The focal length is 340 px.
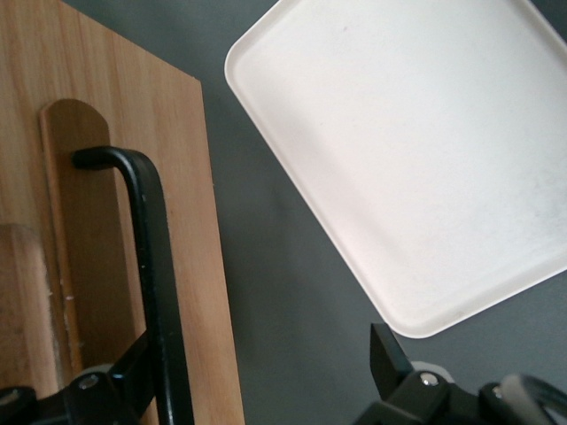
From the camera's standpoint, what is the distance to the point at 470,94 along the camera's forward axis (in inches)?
12.77

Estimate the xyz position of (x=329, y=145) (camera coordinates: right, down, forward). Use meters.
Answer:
(0.045, -0.073, 0.373)

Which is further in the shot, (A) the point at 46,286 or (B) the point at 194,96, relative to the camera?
(B) the point at 194,96

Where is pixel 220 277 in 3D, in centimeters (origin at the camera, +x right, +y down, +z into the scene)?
(-4.7, 4.5, 23.8)

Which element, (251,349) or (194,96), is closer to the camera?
(194,96)

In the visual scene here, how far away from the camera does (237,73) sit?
402 mm

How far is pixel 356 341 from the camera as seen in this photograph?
38.0cm

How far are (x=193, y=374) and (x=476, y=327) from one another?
0.283 m

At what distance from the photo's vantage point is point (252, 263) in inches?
16.41

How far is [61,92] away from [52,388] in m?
0.121

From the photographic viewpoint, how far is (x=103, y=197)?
15.2cm

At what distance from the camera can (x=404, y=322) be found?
14.17 inches

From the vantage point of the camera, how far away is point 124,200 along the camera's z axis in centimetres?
16.8

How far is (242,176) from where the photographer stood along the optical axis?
41.2 centimetres

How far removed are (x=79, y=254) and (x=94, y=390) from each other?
6.3cm

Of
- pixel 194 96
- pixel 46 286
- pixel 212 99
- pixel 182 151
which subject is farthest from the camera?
pixel 212 99

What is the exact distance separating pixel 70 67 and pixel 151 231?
9.6 cm

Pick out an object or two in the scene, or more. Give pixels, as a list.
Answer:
- black wire handle (151,266)
